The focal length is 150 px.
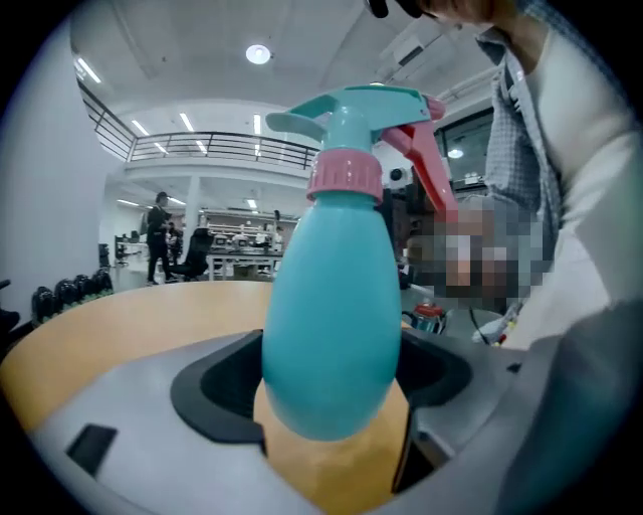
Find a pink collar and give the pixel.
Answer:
(345, 175)

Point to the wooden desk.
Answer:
(122, 312)

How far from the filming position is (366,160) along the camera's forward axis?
0.060 metres

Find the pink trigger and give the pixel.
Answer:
[432,166]

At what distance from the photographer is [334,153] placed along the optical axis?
59 mm

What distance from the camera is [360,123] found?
0.061 meters

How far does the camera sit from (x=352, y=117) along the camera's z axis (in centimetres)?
6.0

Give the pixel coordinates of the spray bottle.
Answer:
[332,312]
